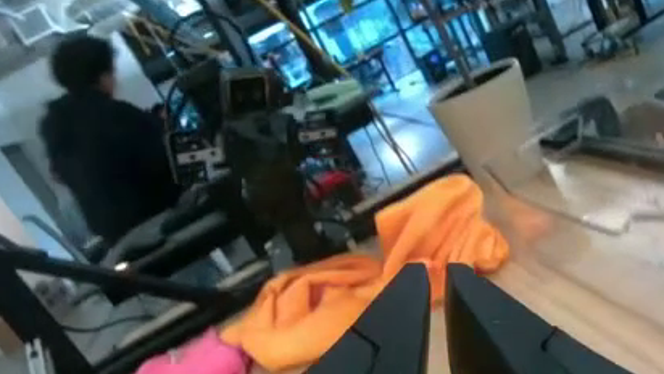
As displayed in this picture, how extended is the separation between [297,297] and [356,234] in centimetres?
19.8

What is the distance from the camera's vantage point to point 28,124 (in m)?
4.853

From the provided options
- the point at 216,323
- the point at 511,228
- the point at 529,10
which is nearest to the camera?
the point at 511,228

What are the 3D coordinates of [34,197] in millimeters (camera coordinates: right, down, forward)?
(-2412, 89, 4557)

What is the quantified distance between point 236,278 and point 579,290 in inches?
22.61

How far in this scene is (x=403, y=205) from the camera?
0.571 meters

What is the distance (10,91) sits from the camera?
4892 millimetres

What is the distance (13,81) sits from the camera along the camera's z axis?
4923mm

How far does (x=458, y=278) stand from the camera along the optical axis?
3.81 inches

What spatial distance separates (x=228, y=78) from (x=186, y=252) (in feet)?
2.463

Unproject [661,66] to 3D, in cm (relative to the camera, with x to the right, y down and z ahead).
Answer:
(234.2, -85.6, 345.1)

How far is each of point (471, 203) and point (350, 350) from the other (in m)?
0.504

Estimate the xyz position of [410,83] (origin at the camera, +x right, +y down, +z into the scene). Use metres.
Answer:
(0.757, -0.991, 4.945)

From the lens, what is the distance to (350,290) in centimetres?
55.4

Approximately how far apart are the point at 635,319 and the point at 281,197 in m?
0.490

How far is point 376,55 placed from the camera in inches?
192.07

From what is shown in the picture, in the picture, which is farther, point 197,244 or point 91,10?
point 91,10

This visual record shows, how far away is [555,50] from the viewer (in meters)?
4.618

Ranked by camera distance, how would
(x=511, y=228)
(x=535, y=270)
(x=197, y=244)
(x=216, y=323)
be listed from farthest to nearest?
(x=197, y=244) > (x=216, y=323) > (x=511, y=228) > (x=535, y=270)

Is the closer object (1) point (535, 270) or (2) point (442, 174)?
(1) point (535, 270)

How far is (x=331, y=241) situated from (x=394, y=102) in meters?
4.334

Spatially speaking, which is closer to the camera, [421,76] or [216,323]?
[216,323]

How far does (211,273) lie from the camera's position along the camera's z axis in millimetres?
1204
